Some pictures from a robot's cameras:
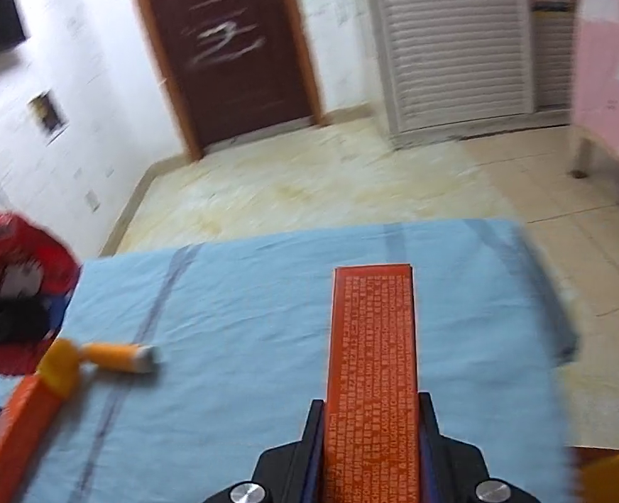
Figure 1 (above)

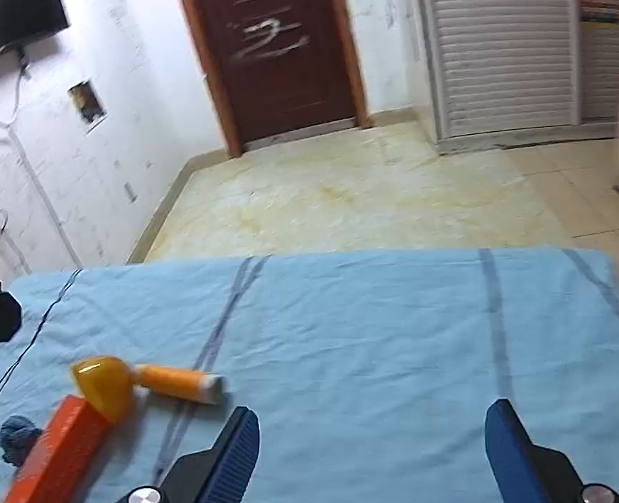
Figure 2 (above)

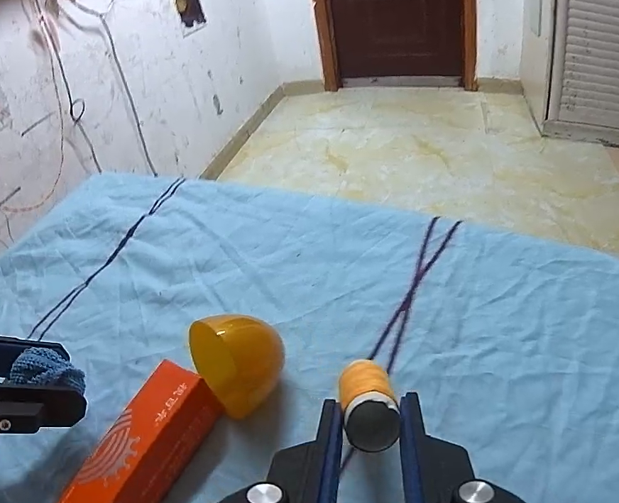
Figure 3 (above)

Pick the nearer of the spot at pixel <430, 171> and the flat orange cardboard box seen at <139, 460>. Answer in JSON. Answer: {"estimate": "flat orange cardboard box seen at <139, 460>"}
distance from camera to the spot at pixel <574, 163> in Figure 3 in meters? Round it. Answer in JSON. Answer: {"estimate_m": 1.6}
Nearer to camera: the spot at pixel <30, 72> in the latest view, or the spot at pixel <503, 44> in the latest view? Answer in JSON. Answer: {"estimate": "spot at pixel <30, 72> in the latest view"}
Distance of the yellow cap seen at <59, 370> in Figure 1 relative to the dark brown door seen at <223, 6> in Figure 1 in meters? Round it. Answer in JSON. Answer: {"estimate_m": 2.5}
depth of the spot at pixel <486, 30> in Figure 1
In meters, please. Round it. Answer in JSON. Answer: {"estimate_m": 1.8}
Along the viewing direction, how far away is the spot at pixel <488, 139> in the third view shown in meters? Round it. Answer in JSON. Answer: {"estimate_m": 1.8}
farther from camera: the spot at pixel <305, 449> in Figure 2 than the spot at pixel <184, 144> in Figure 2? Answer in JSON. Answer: {"estimate": false}
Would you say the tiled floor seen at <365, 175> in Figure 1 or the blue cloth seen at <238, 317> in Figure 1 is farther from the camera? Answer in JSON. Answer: {"estimate": "tiled floor"}
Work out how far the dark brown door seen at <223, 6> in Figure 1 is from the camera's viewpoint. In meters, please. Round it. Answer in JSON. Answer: {"estimate_m": 2.2}
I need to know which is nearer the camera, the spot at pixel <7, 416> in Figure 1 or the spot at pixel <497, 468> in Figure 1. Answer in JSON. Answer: {"estimate": "spot at pixel <497, 468> in Figure 1"}
